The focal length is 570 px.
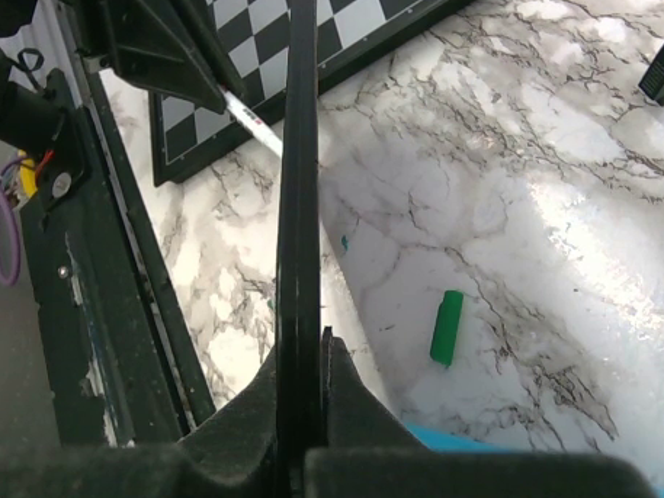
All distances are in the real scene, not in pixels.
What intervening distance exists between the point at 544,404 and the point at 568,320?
0.045 m

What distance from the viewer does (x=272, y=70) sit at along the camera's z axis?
1.496ft

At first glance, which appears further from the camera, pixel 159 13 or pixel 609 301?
pixel 159 13

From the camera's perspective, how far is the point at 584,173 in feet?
1.018

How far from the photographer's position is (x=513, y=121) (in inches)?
13.57

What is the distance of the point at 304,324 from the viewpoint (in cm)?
9.1

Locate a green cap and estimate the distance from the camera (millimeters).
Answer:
(446,327), 319 millimeters

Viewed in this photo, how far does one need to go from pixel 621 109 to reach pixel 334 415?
0.949ft

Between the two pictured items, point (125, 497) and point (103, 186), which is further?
point (103, 186)

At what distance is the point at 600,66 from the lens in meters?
0.326

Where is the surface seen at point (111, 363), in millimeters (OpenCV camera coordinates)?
(-184, 96, 470)

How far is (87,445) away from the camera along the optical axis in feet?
1.482

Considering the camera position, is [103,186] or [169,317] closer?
[169,317]

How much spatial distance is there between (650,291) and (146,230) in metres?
0.398

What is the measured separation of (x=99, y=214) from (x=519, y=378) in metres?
0.423

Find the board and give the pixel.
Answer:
(334, 16)

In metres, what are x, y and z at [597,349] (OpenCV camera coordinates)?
(0.132, 0.050, 0.277)

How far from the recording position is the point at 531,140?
0.334 meters

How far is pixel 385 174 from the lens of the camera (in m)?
0.382
